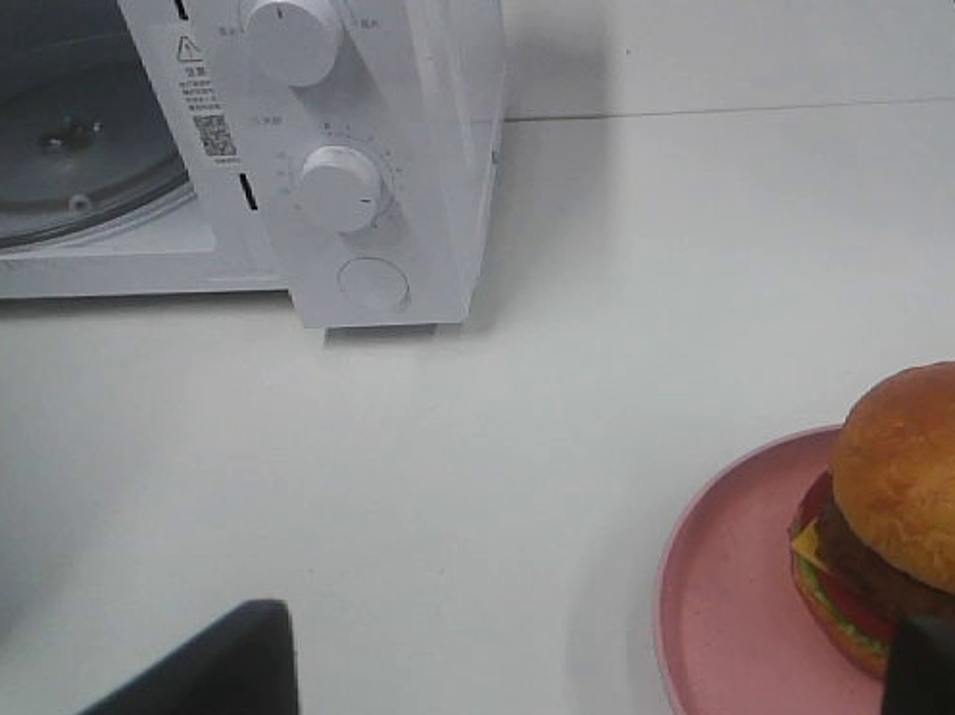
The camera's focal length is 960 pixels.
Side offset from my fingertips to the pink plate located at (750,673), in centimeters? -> Roughly 6.3 centimeters right.
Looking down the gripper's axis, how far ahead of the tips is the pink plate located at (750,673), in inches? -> Roughly 8.2 inches ahead of the tips.
